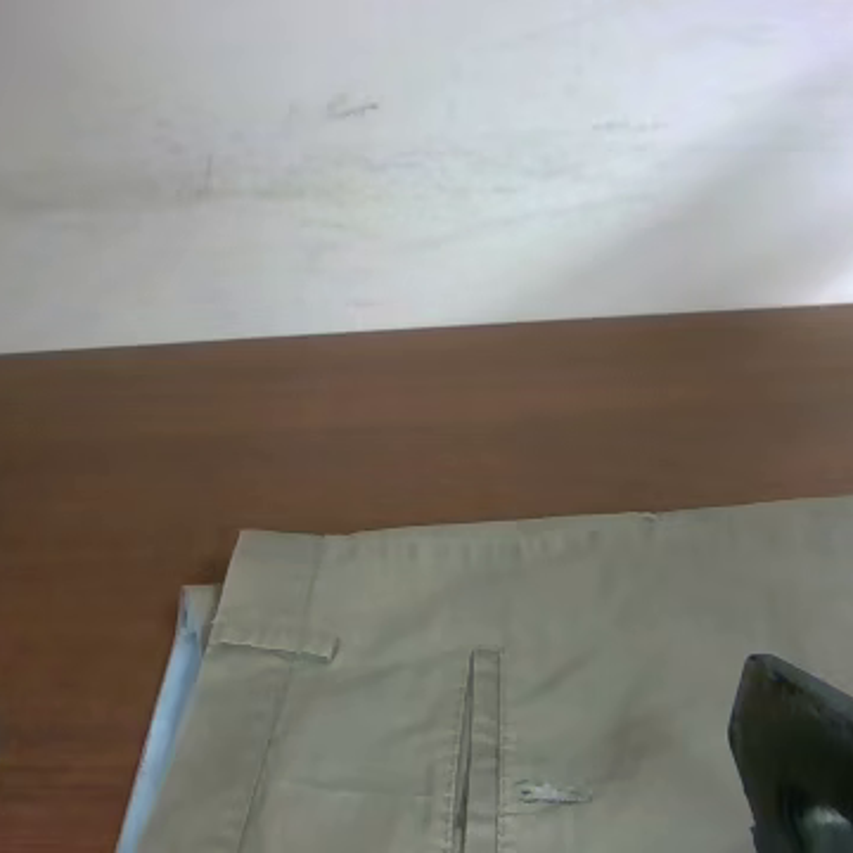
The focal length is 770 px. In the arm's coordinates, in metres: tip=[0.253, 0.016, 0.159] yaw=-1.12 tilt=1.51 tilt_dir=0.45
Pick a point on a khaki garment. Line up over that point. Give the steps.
Khaki garment: pixel (467, 678)
Where the gripper would land: below the picture
Offset right in the picture ≈ 0.028 m
Offset up in the picture ≈ 0.156 m
Picture right, in the arm's axes = (cos(yaw), sin(yaw)) = (cos(-1.12), sin(-1.12)) = (0.436, -0.900)
Picture up, in the arm's axes = (-sin(yaw), cos(yaw)) = (0.900, 0.436)
Move = offset right · picture right + offset up · picture up = 0.028 · (0.436, -0.900) + 0.156 · (0.900, 0.436) = (0.153, 0.043) m
New position = tip + move = (0.253, 0.016) + (0.153, 0.043) = (0.406, 0.059) m
Length of the move = √(0.153² + 0.043²) = 0.159 m
Lined up before moving (within 0.02 m)? 0.159 ≥ 0.02, so no
